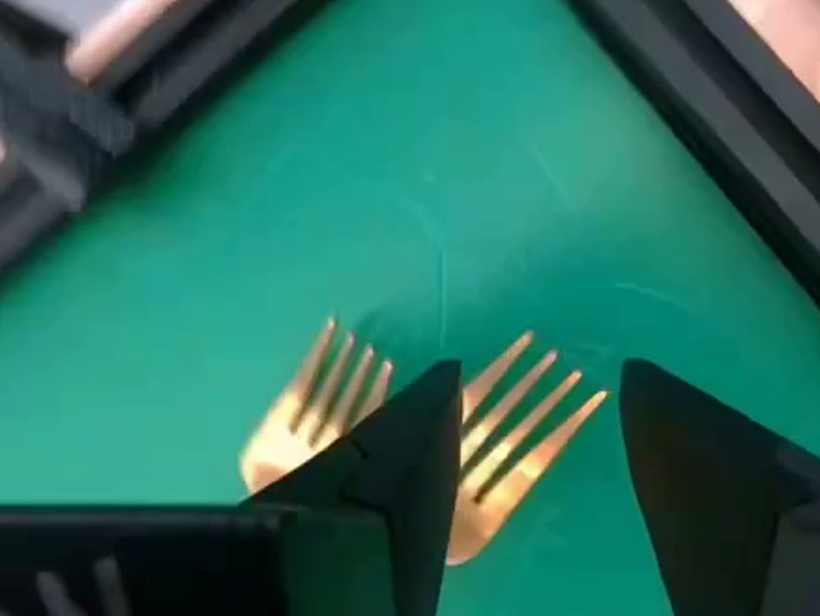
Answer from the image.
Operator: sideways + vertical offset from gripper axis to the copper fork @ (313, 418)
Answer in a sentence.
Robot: To line the gripper up with the copper fork @ (313, 418) in its own frame, it should move 2.0 in to the left and 1.0 in down.
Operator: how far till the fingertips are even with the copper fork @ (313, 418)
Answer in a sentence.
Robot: Depth-wise, along the approach, the copper fork @ (313, 418) lies in front of the fingers by 1.1 in.
